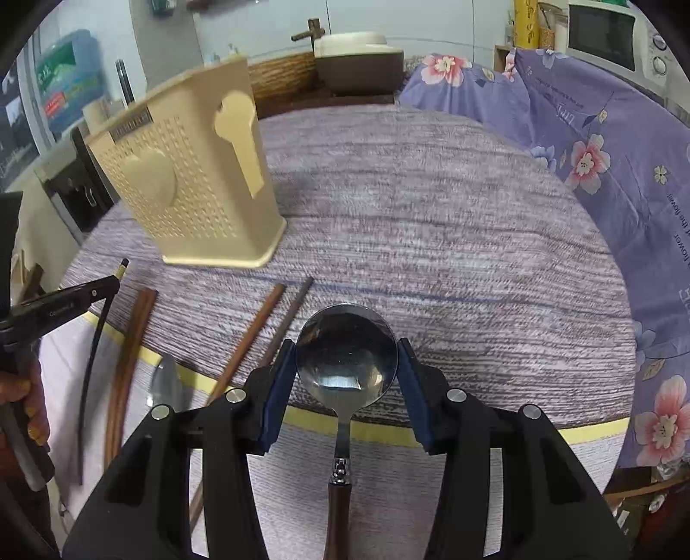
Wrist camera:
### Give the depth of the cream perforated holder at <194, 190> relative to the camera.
15.0 centimeters

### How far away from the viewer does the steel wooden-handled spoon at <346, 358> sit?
10.2 centimeters

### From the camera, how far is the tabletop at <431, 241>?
20.2 centimeters

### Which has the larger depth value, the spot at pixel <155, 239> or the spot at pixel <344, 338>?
the spot at pixel <155, 239>

